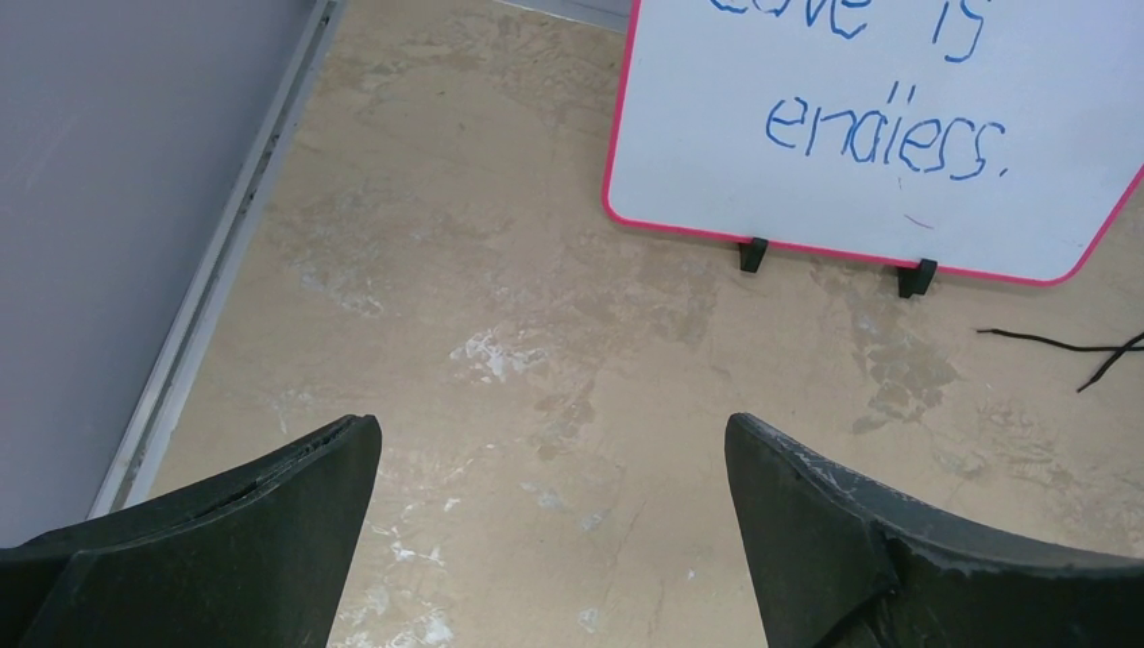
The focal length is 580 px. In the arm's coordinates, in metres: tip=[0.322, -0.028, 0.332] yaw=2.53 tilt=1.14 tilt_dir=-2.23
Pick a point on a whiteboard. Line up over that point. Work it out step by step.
Whiteboard: at (888, 131)
Where the gripper would land: (529, 484)
Gap right in the image ≈ 0.266 m
Gap up in the image ≈ 0.256 m
Image right, in the arm's axes = (cos(yaw), sin(yaw)) = (cos(2.53), sin(2.53)) = (-0.819, 0.574)
Image up, in the arm's axes = (-sin(yaw), cos(yaw)) = (-0.574, -0.819)
Move = gap right * image right + gap up * image up = 0.266 * (-0.819, 0.574) + 0.256 * (-0.574, -0.819) = (-0.365, -0.057) m
Target = tip + move = (0.322, -0.028) + (-0.365, -0.057) = (-0.043, -0.085) m
Distance to move = sqrt((-0.365)^2 + (-0.057)^2) = 0.369 m
Lined up before the move (within 0.02 m)? 0.369 >= 0.02, so no
